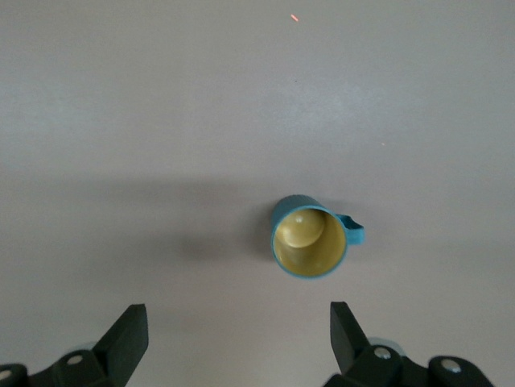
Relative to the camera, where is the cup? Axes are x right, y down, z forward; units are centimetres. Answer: (7.0, 5.7, 41.5)
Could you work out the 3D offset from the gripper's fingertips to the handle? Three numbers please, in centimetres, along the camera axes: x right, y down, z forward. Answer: (11.6, -2.1, 17.8)
